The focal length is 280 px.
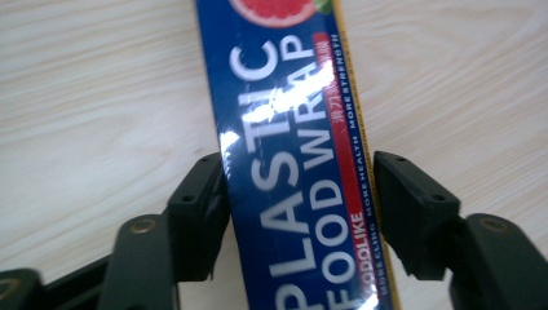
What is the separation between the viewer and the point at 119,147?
12.5 centimetres

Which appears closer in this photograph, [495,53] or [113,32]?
[113,32]

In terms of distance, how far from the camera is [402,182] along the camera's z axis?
0.078 meters

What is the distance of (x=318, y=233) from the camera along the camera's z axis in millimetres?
84

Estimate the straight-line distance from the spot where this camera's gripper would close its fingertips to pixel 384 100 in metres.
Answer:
0.076

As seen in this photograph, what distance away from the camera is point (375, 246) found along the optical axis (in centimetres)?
8.5

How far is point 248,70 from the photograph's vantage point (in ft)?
0.290

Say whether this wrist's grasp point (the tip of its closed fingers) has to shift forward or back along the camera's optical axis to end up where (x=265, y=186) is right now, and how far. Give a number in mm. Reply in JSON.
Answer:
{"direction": "back", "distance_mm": 28}

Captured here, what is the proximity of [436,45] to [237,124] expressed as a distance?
0.143 metres

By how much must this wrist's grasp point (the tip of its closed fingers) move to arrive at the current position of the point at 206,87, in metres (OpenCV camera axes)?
(-0.042, -0.040, 0.022)

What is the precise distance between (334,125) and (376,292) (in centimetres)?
5.2

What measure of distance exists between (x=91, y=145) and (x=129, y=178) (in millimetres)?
22

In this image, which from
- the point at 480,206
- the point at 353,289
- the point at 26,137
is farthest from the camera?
the point at 480,206

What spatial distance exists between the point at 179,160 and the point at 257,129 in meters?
0.060

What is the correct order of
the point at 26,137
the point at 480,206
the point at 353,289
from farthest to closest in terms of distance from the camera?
1. the point at 480,206
2. the point at 26,137
3. the point at 353,289

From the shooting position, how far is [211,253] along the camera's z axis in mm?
77

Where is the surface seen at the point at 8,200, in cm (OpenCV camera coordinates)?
(-11.0, 1.9, 11.6)

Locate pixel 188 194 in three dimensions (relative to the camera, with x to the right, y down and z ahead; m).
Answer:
(-0.023, 0.010, 0.074)

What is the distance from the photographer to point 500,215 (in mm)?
166

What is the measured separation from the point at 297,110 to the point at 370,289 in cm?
5.8

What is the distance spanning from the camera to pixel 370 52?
15.5 cm

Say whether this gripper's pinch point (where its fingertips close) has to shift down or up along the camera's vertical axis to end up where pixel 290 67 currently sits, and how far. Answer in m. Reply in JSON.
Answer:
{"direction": "up", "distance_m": 0.035}

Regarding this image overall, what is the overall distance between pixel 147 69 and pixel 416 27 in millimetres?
150

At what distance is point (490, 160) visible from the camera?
0.167 metres

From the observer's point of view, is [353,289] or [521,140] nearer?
[353,289]

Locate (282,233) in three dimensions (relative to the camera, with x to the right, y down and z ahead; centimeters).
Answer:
(0.2, 2.3, 8.3)
